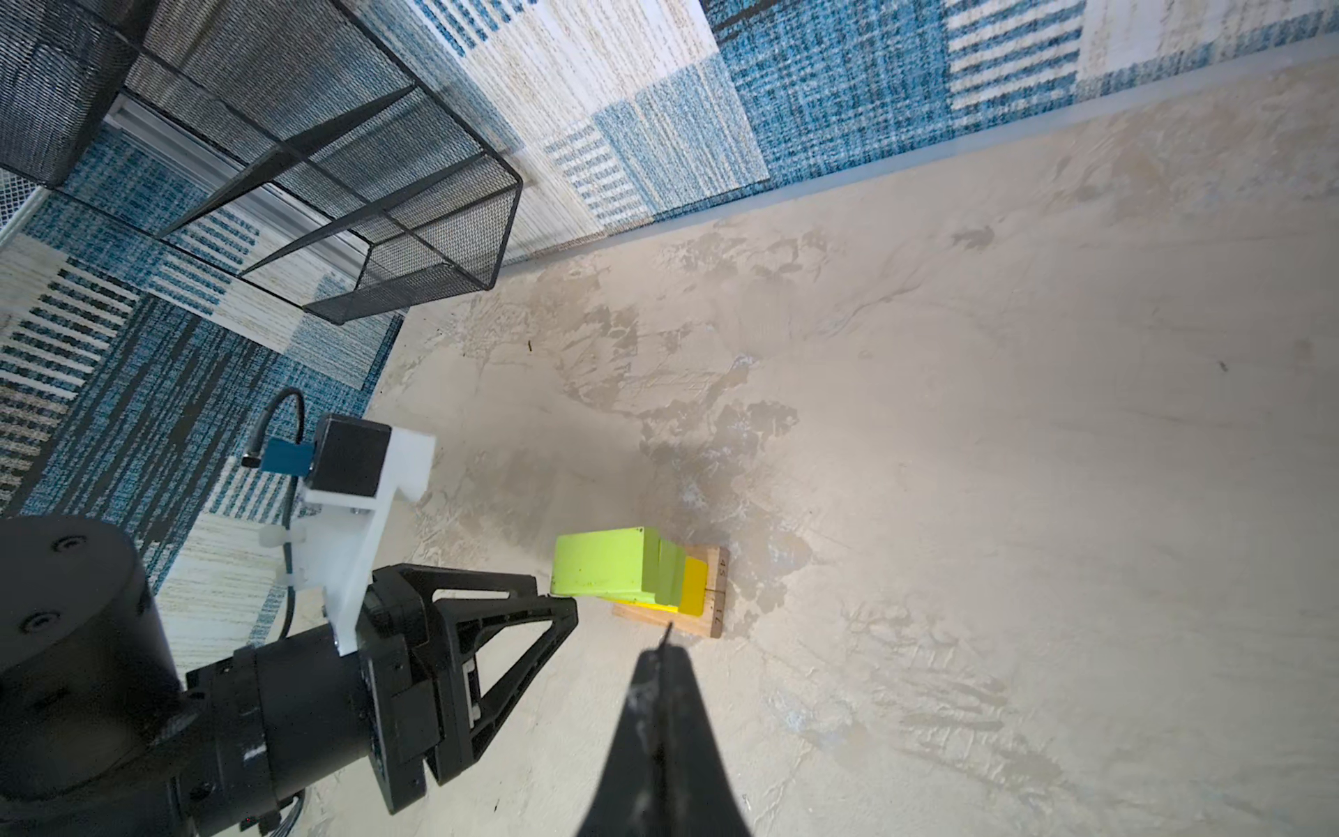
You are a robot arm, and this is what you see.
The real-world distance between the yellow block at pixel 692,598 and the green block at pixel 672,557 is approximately 36 mm.
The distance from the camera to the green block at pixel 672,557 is 257 mm.
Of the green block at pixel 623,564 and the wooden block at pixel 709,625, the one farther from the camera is the wooden block.
